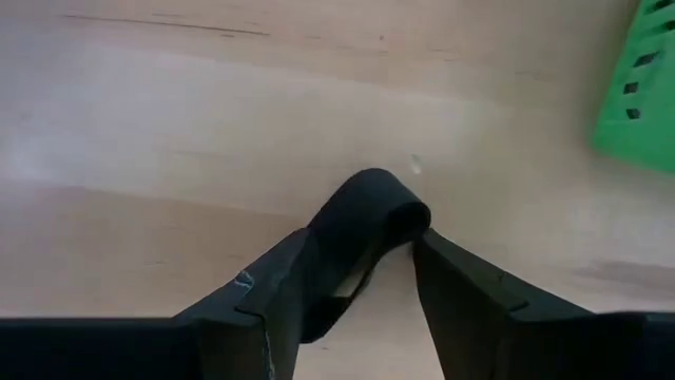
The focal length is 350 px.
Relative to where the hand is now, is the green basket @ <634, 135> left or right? The green basket @ <634, 135>? right.
